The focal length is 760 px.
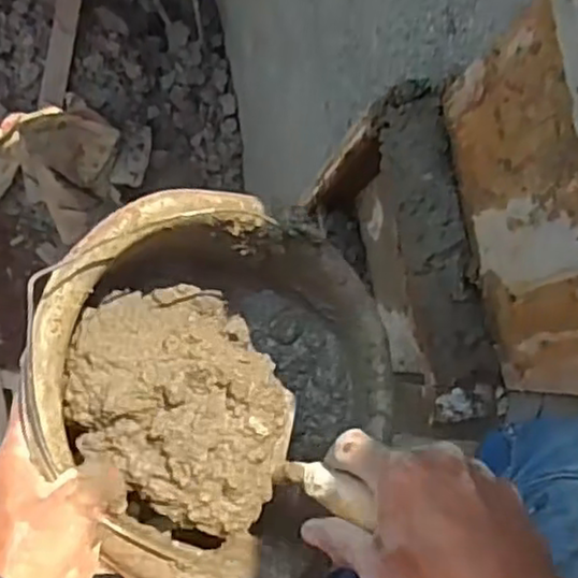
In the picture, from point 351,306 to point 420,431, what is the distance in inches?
14.47

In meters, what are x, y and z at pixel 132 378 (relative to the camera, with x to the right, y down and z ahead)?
(-0.086, 0.050, 0.411)

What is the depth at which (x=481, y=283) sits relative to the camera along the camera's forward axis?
0.787 m

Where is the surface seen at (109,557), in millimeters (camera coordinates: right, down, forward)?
(-94, 141, 385)

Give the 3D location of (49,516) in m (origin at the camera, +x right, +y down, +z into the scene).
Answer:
(-0.110, 0.104, 0.336)

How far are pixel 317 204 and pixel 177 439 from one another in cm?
88.6

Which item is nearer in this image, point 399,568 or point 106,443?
point 399,568

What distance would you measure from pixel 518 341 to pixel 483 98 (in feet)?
0.750

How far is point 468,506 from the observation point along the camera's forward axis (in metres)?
0.359

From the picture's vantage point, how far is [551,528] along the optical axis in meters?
0.514

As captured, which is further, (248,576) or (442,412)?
(442,412)

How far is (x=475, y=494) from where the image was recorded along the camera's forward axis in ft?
1.201

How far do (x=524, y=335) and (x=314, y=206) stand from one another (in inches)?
23.81

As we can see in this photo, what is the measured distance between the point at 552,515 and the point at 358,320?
186 millimetres

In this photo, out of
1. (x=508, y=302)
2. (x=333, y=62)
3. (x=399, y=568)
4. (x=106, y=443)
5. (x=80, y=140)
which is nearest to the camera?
(x=399, y=568)

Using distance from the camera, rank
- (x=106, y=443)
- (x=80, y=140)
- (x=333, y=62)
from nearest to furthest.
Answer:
(x=106, y=443) → (x=333, y=62) → (x=80, y=140)

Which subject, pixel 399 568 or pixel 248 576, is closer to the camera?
pixel 399 568

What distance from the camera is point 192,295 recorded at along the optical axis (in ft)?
1.700

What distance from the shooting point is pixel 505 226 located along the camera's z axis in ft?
2.348

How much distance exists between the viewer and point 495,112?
2.287 feet

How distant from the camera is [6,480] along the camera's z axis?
35.2cm

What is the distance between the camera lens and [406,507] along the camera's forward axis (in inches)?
14.16

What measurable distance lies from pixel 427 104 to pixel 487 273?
196 millimetres
